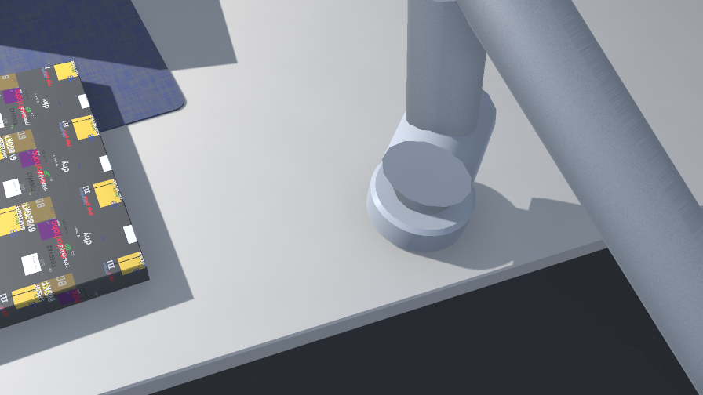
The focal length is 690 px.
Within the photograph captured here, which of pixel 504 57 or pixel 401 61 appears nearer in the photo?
pixel 504 57

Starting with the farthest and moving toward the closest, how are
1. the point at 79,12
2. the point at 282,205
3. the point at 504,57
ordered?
the point at 79,12 > the point at 282,205 > the point at 504,57

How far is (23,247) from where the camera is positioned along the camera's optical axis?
1.811ft

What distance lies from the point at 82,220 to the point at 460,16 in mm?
349

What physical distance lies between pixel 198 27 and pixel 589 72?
0.503 m

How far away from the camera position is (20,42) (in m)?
0.723

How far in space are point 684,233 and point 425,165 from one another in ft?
0.675

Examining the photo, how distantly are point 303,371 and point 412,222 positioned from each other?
68.6 cm

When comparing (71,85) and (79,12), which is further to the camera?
(79,12)

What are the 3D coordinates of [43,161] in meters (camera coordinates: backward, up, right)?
(-0.604, 0.032, -0.271)

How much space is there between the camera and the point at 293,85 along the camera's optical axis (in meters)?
0.738

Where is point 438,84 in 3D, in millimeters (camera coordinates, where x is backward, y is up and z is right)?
(-493, 81, 63)

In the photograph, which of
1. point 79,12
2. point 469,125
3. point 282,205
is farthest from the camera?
point 79,12

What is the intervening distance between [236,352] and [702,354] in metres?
0.336

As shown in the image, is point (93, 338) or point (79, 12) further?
point (79, 12)

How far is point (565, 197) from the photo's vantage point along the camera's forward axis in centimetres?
69.0

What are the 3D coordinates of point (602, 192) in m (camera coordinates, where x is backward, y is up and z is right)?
(-0.404, 0.003, 0.147)

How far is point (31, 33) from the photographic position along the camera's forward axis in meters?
0.733

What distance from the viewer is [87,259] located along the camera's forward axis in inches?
21.74

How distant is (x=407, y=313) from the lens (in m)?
1.305

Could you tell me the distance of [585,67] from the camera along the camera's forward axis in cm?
39.5

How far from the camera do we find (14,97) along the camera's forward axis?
2.107ft

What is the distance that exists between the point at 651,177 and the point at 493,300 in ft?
3.214
